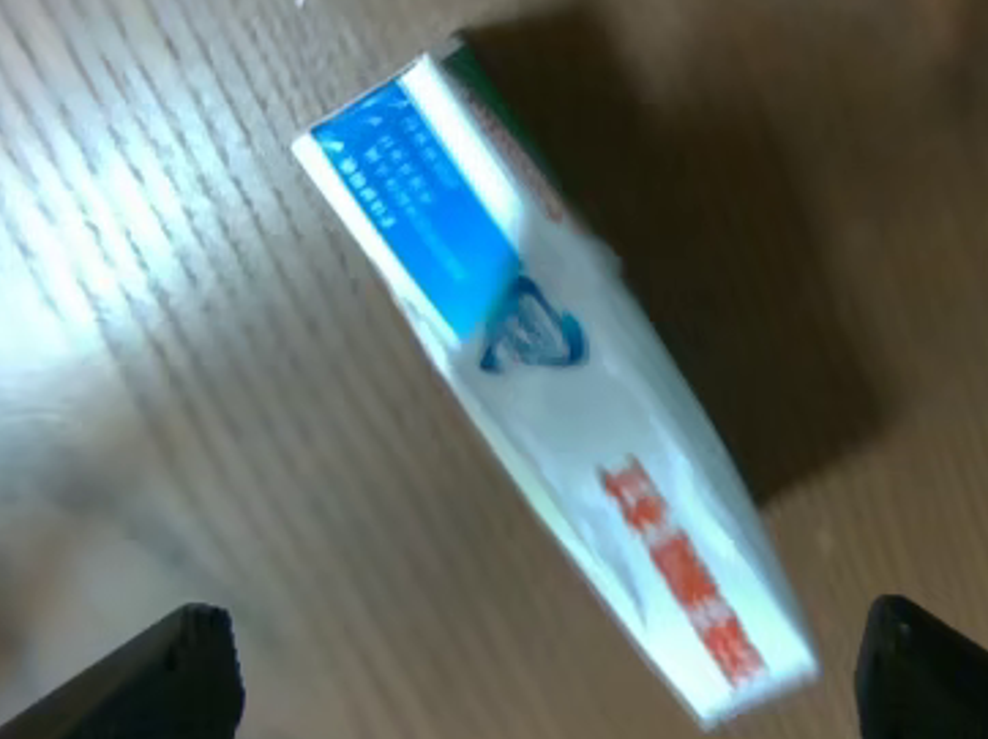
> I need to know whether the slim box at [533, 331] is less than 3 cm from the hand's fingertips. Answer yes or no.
no
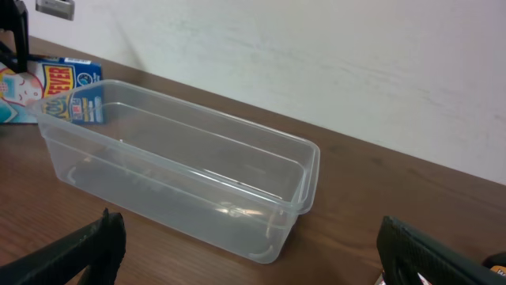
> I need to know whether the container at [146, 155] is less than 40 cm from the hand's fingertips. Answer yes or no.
yes
